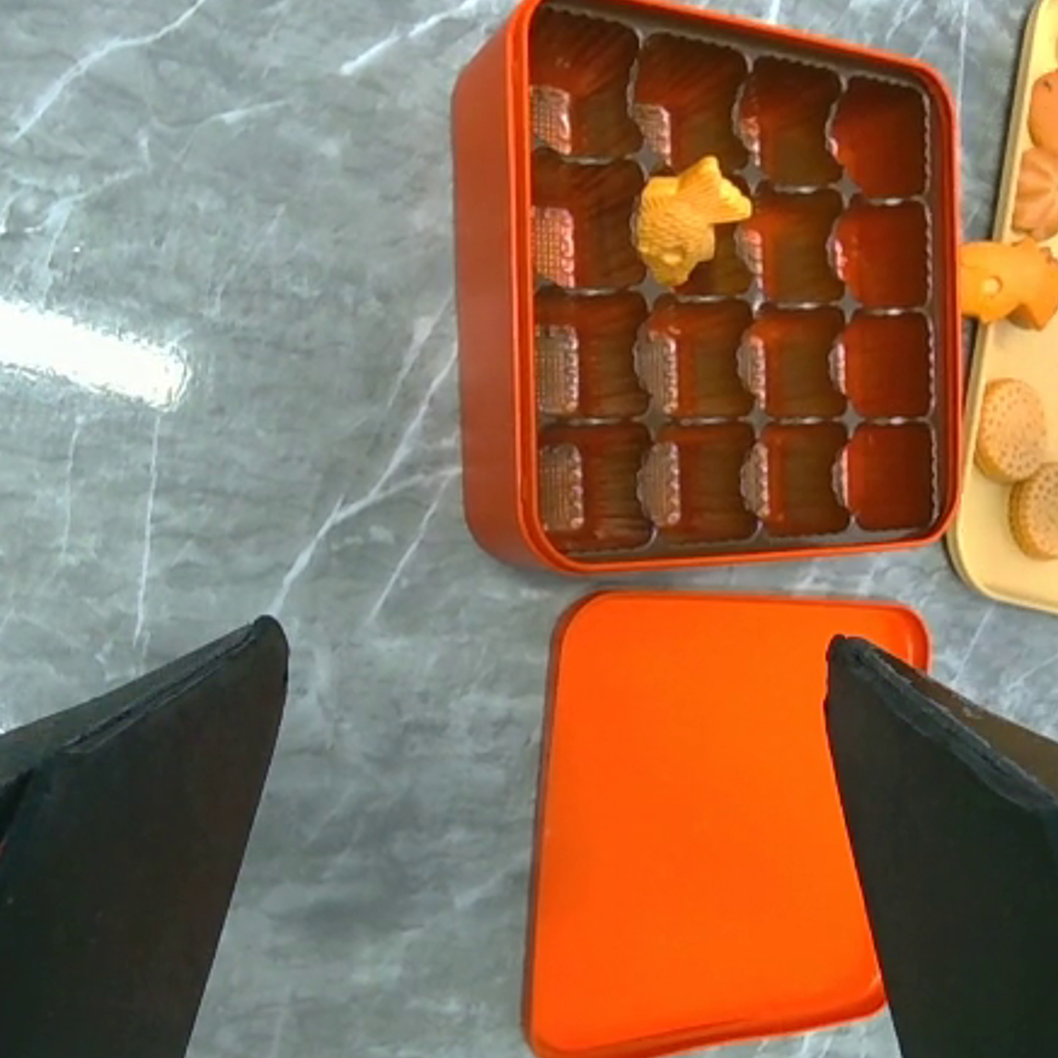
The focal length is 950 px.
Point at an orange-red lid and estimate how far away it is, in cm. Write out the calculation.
Location: (698, 918)
Edges: (709, 1043), (744, 597)
Size in the image = √((744 − 709)² + (1043 − 597)²) = 447 px
True size ≈ 18.6 cm
Depth = focal length × true size ÷ size in the image = 950 × 18.6 ÷ 447 = 39.5 cm
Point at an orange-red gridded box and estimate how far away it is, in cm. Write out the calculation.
Location: (601, 90)
Edges: (704, 11), (710, 563)
Size in the image = √((710 − 704)² + (563 − 11)²) = 552 px
True size ≈ 18.3 cm
Depth = focal length × true size ÷ size in the image = 950 × 18.3 ÷ 552 = 31.5 cm
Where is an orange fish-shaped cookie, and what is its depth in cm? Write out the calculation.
Location: (681, 211)
Edges: (640, 252), (728, 179)
Size in the image = √((728 − 640)² + (252 − 179)²) = 114 px
True size ≈ 3.9 cm
Depth = focal length × true size ÷ size in the image = 950 × 3.9 ÷ 114 = 32.5 cm
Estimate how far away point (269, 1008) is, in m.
0.315
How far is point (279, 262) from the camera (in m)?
0.309
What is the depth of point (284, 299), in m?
0.310
